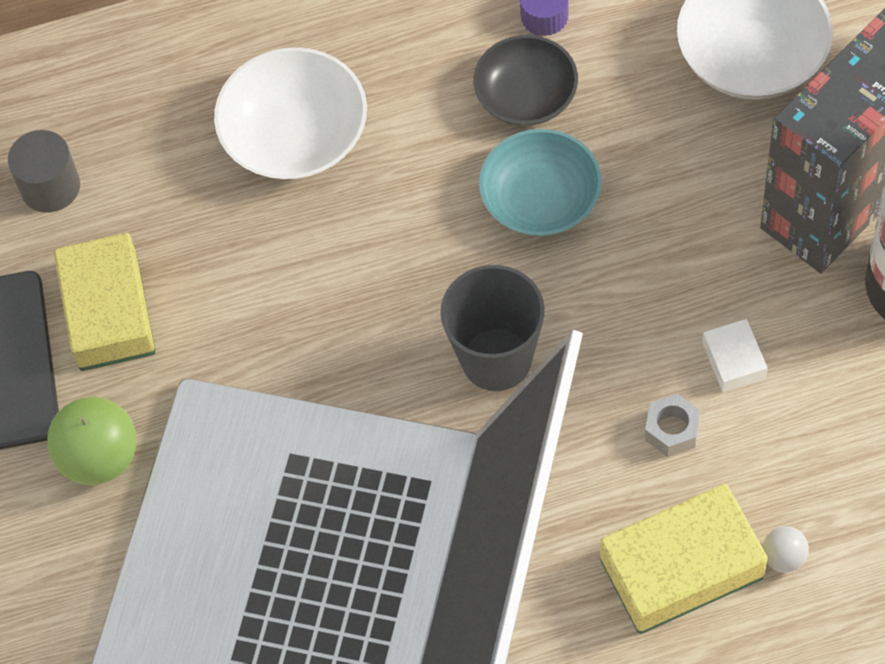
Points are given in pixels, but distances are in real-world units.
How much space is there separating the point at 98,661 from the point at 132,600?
5.2 centimetres

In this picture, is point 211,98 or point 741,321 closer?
point 741,321

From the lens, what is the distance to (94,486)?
1871 mm

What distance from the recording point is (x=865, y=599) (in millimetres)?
1795

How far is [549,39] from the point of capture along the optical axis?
2.002 meters

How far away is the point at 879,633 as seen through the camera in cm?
178.3

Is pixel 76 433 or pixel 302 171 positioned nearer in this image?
pixel 76 433

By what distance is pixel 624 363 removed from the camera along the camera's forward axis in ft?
6.209

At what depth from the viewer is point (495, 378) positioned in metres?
1.857

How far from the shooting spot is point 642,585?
5.799ft

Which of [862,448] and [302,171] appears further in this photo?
[302,171]

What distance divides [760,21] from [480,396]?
0.407m

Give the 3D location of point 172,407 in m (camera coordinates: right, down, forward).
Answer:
(-0.207, 0.058, 1.884)

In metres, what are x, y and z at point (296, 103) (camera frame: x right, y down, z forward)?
(-0.119, -0.187, 2.011)

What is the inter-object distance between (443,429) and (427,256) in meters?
0.157

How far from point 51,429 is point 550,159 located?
0.454m

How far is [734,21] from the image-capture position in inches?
79.57
